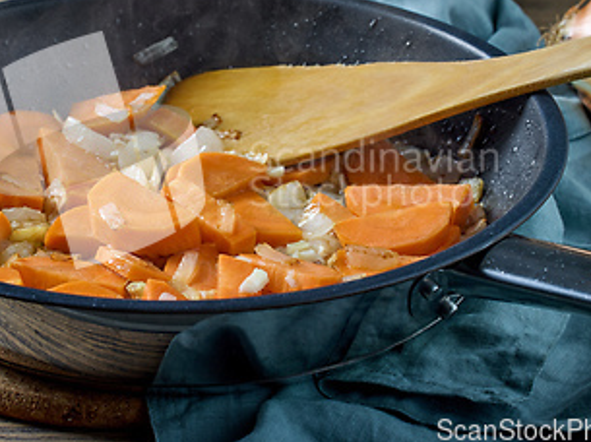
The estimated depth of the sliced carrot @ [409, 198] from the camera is 53.7 cm.
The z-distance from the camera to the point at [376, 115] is 56.2 cm.
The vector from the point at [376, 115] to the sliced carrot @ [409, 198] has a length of 4.4 cm.
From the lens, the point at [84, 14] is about 61.0 cm away.
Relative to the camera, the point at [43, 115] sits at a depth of 60.1 cm.
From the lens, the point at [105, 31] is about 62.1 cm away.
